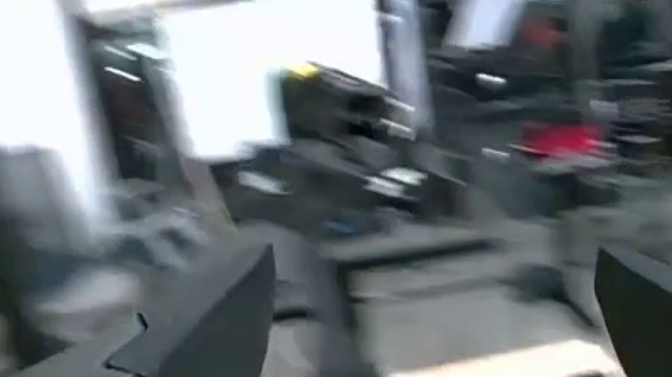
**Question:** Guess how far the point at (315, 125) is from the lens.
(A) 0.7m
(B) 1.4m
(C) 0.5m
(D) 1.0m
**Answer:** (C)

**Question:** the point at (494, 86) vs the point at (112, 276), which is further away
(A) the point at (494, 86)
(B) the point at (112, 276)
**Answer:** (A)

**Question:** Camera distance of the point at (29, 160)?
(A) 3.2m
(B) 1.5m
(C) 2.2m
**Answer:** (A)

